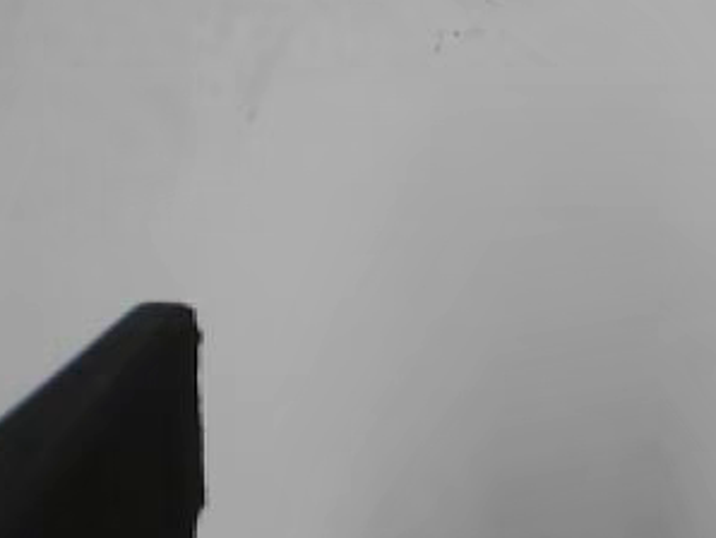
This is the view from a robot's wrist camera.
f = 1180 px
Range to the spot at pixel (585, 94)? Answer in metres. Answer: ~0.445 m
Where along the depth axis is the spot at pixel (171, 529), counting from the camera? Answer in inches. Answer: ~4.6 in
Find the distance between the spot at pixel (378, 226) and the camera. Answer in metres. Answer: ~0.417 m
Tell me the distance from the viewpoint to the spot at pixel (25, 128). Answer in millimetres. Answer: ~442 mm
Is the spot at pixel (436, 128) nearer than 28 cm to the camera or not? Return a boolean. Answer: false
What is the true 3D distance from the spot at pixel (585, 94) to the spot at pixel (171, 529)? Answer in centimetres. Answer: ~35.7 cm
